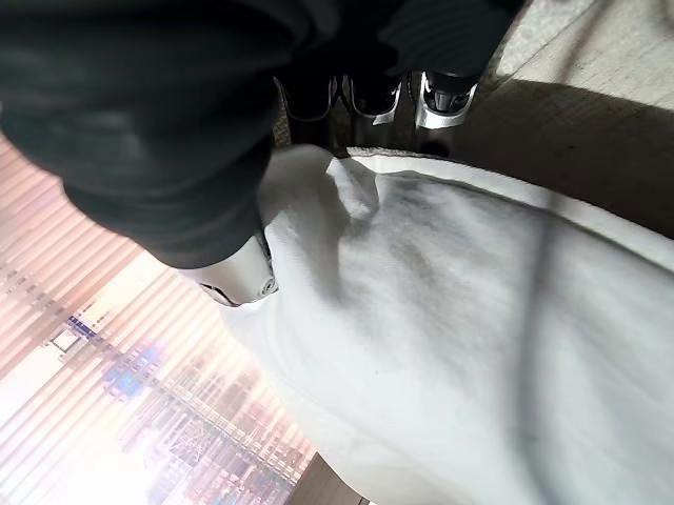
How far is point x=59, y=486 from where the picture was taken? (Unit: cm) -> 64.0
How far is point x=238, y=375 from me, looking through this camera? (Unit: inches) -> 33.3
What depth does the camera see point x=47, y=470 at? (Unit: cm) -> 63.6
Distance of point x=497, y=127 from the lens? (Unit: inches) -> 5.4
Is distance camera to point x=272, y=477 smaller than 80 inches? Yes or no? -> yes
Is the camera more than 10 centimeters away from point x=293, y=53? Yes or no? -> no
